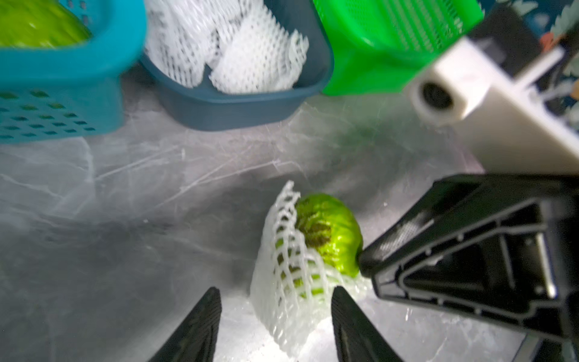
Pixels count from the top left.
Estimate the camera's range to the bumpy bright green custard apple seen at [326, 223]. (in inches) 5.2 inches
How far does the hand have to reach forward to get level with the dark blue-grey plastic tub seen at [206, 109]? (in inches) 3.7 inches
what correction lines the end effector up with the dark blue-grey plastic tub seen at [206, 109]? horizontal and vertical
(in inches) left: 2.1 inches, up: 2.6 inches
